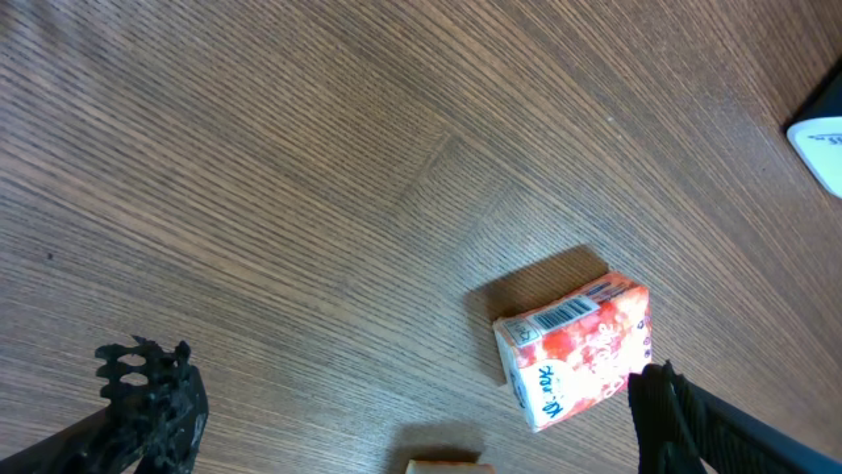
What's the lateral misalignment of the red carton at (578, 349) relative to the jaws (m)? Return JSON. Count right as positive.

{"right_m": 0.072}

Teleop check — nudging the hand 0.06 m forward, would it still be short of the red carton at (578, 349)? Return JSON.

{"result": true}

